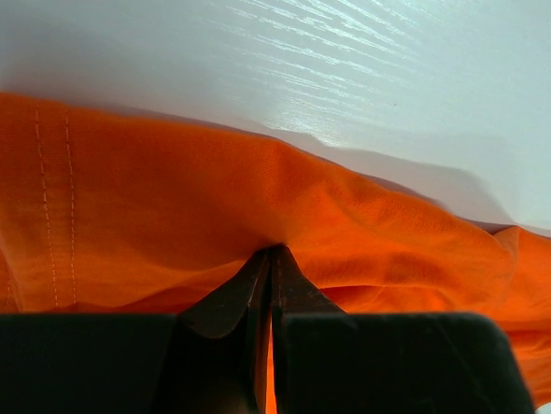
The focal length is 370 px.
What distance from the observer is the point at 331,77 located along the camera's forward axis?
10.7cm

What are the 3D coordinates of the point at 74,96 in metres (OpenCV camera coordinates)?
(-0.053, -0.029, 0.097)

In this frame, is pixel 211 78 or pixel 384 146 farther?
pixel 384 146

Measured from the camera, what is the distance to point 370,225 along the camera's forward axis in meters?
0.144

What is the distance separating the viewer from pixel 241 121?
11.1 cm

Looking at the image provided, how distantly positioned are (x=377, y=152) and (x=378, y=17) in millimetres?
47

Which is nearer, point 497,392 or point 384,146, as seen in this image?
point 497,392

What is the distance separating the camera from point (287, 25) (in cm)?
9.4

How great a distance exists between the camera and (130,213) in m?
0.120

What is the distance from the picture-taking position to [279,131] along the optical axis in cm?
11.7

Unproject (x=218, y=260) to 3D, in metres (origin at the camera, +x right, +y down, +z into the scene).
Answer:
(-0.021, 0.020, 0.139)

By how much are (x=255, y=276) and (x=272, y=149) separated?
0.040 metres

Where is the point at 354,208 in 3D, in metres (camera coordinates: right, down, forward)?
(0.030, 0.001, 0.137)

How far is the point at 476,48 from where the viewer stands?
10.9 centimetres

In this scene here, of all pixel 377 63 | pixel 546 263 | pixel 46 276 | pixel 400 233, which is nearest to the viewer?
pixel 377 63

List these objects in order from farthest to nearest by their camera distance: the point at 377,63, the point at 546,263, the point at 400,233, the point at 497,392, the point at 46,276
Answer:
the point at 546,263 > the point at 400,233 > the point at 46,276 > the point at 377,63 > the point at 497,392

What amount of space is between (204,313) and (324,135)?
7.1 cm

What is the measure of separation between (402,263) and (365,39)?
0.106 metres

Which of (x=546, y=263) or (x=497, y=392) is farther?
(x=546, y=263)

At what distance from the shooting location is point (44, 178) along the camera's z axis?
4.26 inches

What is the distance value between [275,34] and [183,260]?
0.271 feet

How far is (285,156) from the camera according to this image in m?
0.121

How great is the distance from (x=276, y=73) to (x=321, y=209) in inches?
2.05
